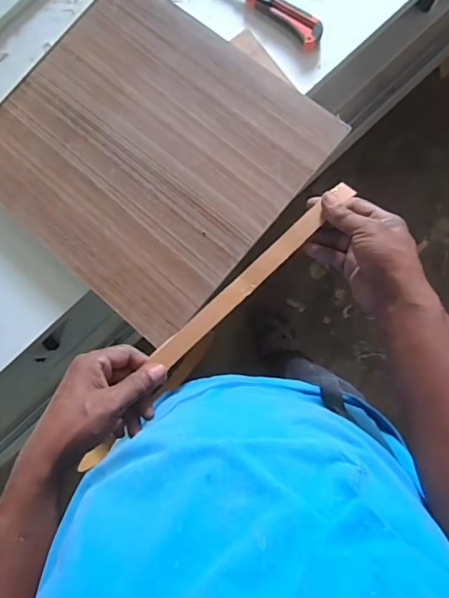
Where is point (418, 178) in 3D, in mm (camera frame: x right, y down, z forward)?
(573, -366, 1395)

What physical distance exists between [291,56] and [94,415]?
56.5 centimetres

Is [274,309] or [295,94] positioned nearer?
[295,94]

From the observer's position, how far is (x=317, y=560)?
263 mm

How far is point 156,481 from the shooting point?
0.324 metres

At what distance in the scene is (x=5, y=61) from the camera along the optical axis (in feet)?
2.255

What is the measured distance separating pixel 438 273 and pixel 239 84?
0.997 meters

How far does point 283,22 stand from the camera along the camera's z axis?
2.167 feet

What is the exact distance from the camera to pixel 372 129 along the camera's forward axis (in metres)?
1.383

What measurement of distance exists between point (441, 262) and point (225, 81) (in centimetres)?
101.0

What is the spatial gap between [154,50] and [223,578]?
2.147ft

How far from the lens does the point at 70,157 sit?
64.3 centimetres

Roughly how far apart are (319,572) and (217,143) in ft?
1.716

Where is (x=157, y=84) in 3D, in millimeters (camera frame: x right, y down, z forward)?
(-97, -314, 645)

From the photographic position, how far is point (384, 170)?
1382 millimetres

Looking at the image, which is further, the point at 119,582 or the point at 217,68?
the point at 217,68

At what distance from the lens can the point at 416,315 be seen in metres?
0.432

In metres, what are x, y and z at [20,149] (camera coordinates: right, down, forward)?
(-0.301, -0.222, 0.646)

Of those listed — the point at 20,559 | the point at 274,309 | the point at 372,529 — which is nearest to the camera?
the point at 372,529

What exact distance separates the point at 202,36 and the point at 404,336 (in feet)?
1.665

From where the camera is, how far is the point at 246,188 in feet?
2.055

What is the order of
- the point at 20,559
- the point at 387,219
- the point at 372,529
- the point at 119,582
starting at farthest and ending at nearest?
the point at 387,219 → the point at 20,559 → the point at 372,529 → the point at 119,582

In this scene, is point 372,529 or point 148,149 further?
point 148,149
